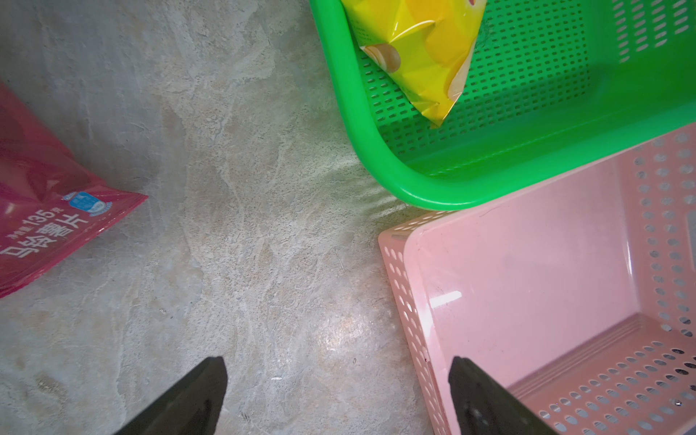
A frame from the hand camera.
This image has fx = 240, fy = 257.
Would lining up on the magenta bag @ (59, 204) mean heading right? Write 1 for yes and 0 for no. 0
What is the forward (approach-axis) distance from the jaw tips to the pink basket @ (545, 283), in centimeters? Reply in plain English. The fingertips would draw level with the pink basket @ (545, 283) after a forward move of 15.5 centimeters.
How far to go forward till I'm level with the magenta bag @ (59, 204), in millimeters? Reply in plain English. The approach-axis offset between the TCP and the magenta bag @ (59, 204) is 63 millimeters.
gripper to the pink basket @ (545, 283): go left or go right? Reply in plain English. The pink basket @ (545, 283) lies to the gripper's right.
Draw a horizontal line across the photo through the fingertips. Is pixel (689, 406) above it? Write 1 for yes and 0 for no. 0.
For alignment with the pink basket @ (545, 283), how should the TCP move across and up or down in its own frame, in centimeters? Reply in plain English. To line the gripper up with the pink basket @ (545, 283) in its own frame, it should move 23.2 centimeters right and 9.0 centimeters down.
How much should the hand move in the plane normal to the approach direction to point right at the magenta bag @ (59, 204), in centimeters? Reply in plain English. The sideways and vertical offset from the gripper's axis to the magenta bag @ (59, 204) is 15.6 centimeters left and 3.7 centimeters up.
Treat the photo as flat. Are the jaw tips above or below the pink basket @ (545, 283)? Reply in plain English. In the photo, the jaw tips are below the pink basket @ (545, 283).
